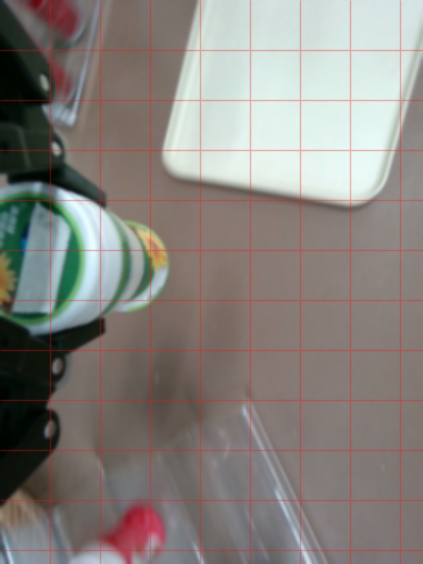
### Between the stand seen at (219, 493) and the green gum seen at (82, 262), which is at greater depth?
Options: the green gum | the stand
the stand

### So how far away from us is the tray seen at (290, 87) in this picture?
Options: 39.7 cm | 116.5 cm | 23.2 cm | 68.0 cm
39.7 cm

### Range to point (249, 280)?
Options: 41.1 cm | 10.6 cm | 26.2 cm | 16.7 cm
41.1 cm

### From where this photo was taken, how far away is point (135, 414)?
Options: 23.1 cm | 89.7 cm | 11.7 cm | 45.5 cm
45.5 cm

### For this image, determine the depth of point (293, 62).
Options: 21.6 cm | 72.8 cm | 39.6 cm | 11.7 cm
39.6 cm

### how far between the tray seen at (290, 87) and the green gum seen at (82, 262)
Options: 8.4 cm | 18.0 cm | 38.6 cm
38.6 cm

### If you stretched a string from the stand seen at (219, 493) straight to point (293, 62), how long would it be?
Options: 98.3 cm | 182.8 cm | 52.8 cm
52.8 cm

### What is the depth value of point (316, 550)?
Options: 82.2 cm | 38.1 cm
38.1 cm

